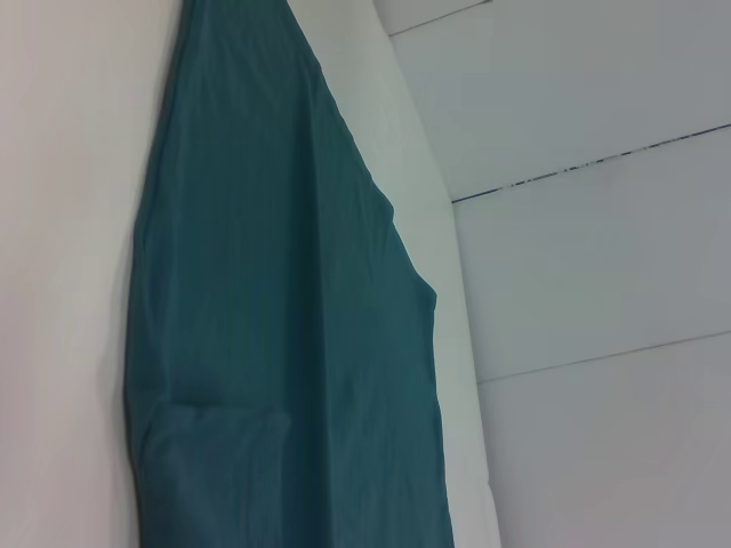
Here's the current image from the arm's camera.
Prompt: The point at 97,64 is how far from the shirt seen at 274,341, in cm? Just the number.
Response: 17.3

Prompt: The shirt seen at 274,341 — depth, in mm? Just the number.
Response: 396

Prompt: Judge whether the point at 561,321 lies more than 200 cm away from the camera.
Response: No.

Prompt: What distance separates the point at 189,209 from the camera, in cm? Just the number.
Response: 33.6

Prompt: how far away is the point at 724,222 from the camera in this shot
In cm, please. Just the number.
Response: 113.5

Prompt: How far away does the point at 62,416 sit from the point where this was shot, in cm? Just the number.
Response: 23.0

